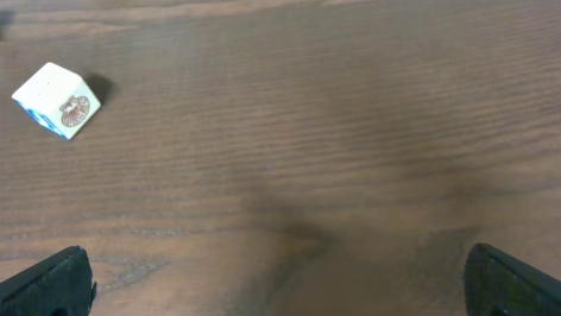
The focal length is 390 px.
| distant one of pixel <265, 43>, pixel <340, 266> | pixel <265, 43> |
| pixel <163, 107> distance from viewpoint | 24.6 centimetres |
| pixel <120, 75> distance from pixel <496, 54> | 25.5 centimetres |
| pixel <269, 174> depth (from camera) | 22.0 centimetres |
| pixel <434, 140> depth from viewpoint | 22.4 centimetres |
| sensor-to-pixel <120, 75> distance | 26.2 centimetres |
| pixel <496, 54> z-depth | 25.4 centimetres |
